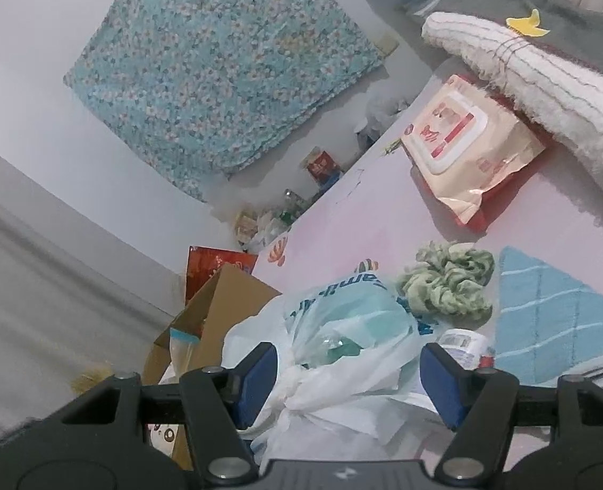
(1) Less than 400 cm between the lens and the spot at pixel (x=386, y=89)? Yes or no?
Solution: Yes.
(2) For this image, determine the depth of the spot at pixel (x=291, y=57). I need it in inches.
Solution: 64.1 in or so.
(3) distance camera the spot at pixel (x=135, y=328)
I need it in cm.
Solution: Its depth is about 163.2 cm.
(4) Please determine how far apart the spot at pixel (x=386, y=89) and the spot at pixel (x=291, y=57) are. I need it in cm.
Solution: Around 44.5 cm, point to point.
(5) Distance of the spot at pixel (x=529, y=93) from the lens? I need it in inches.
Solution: About 10.8 in.
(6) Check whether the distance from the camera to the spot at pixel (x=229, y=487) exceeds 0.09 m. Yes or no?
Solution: No.
